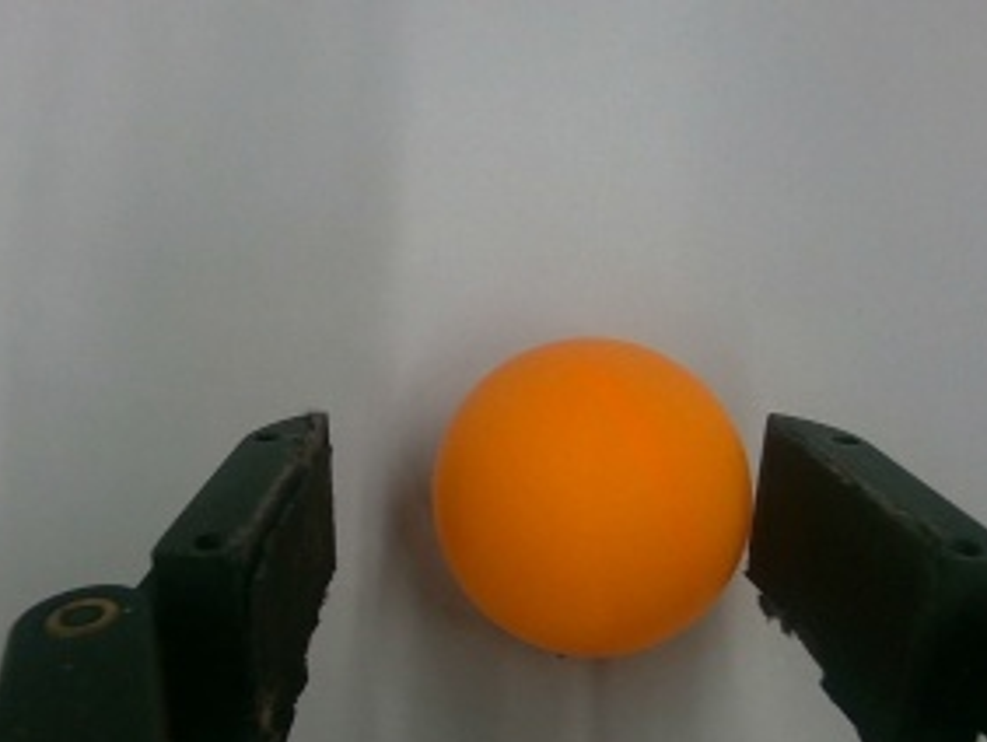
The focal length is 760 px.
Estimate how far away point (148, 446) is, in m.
0.128
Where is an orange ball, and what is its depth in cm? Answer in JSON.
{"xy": [593, 495], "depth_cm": 8.6}
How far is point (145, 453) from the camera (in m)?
0.128
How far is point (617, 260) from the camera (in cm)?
12.7
